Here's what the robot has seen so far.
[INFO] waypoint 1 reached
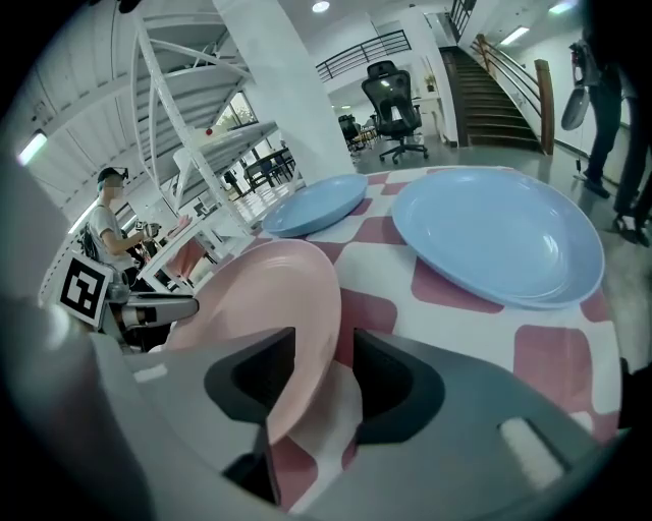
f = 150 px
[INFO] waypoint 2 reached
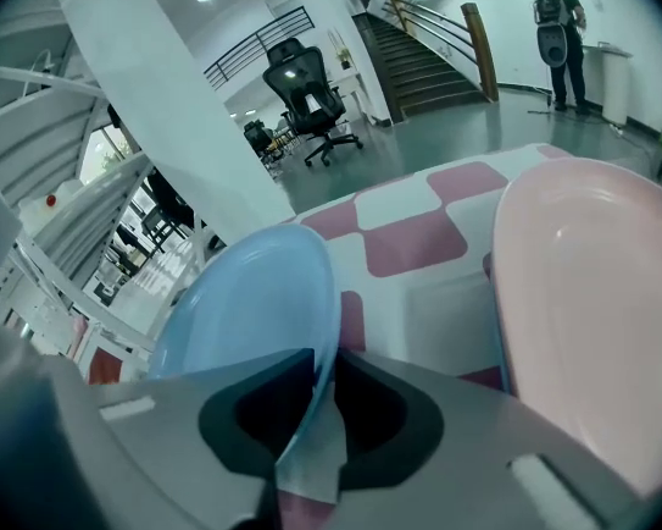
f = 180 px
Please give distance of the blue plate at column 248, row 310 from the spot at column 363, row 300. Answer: approx. 113 mm
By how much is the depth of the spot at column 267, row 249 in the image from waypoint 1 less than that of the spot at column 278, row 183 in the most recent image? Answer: 1837 mm
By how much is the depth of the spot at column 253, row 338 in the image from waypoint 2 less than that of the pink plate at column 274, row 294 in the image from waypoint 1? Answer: 36 mm
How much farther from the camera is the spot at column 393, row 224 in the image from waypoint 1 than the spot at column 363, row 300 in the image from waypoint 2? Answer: 66 mm
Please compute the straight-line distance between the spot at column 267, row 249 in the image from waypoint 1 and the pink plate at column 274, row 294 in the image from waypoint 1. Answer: approx. 75 mm
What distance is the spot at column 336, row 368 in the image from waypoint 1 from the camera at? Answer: approx. 103 mm
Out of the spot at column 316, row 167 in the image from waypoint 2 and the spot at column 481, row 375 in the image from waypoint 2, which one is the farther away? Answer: the spot at column 316, row 167 in the image from waypoint 2
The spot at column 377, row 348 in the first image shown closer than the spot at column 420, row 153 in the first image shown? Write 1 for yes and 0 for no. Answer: 1
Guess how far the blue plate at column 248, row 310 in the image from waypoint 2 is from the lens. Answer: approx. 170 mm
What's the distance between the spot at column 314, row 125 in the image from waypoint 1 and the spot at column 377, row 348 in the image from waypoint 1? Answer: approx. 845 mm
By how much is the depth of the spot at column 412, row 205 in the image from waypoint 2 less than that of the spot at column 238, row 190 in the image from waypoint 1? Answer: 4956 mm
